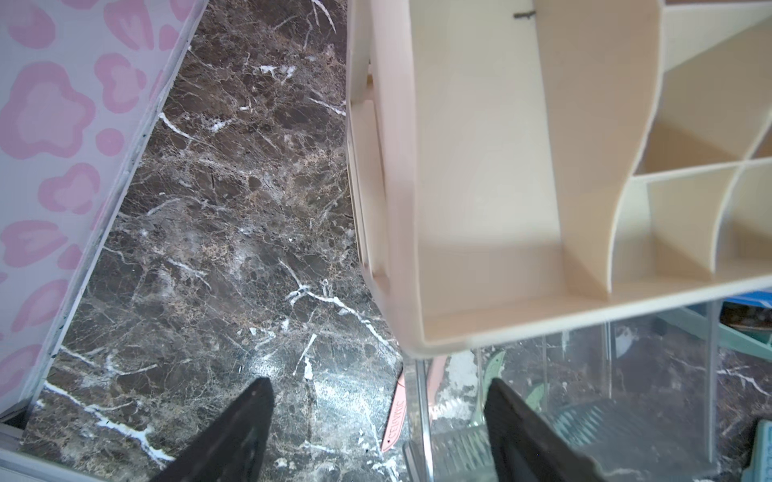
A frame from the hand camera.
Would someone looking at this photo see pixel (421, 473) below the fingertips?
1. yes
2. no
1.
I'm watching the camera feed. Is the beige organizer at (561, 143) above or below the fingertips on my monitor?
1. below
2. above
2.
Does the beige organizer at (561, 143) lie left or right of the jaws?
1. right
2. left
1.
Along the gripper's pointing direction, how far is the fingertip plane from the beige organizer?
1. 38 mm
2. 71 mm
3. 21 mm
2.
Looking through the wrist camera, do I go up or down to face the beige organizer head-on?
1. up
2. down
1.
